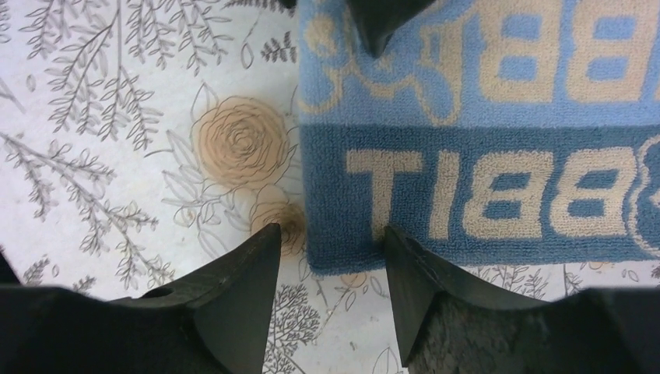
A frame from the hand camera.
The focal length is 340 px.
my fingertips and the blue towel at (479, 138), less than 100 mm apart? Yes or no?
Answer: yes
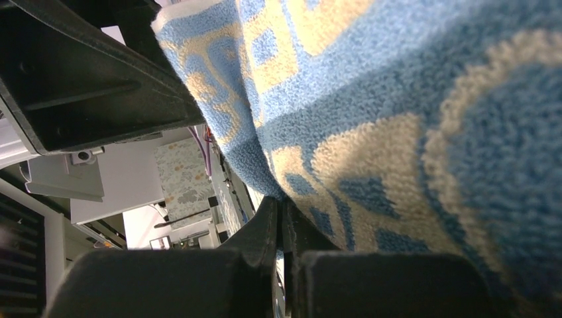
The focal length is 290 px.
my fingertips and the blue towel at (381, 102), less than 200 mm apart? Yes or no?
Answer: yes
